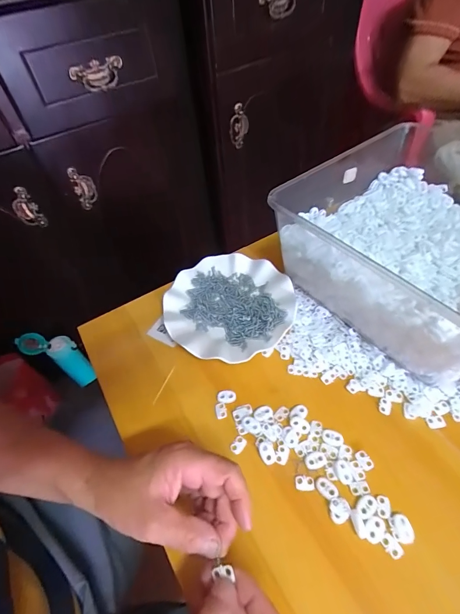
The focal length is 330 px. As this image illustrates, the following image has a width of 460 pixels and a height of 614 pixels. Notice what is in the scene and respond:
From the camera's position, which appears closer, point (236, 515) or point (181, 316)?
point (236, 515)

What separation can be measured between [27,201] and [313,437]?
0.634m

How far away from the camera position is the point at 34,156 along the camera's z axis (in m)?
0.578

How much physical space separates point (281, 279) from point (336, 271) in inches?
4.02

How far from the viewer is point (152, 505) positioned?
25.2cm

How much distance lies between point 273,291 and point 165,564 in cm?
40.4

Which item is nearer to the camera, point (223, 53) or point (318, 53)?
point (223, 53)

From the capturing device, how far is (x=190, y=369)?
42.0cm

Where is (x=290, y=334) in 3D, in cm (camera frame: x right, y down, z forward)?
(8.3, 3.8, 44.2)

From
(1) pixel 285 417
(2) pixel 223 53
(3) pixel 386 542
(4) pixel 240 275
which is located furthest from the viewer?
(2) pixel 223 53

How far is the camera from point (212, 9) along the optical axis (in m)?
0.564

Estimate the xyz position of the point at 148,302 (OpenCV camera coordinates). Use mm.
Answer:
(-123, -7, 487)

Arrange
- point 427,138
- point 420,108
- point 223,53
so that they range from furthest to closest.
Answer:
point 427,138
point 420,108
point 223,53

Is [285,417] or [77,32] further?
[77,32]

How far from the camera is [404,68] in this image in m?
0.786

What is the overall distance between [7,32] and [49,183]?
0.735 ft

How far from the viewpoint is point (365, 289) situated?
0.367m

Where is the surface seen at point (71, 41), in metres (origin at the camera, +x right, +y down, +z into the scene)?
(-0.240, -0.403, 0.494)

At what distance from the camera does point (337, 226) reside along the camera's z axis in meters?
0.482

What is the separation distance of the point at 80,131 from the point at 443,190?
626mm

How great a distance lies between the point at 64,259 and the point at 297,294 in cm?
63.8

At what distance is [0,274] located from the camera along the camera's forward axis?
0.841 metres

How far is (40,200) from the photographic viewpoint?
25.91 inches
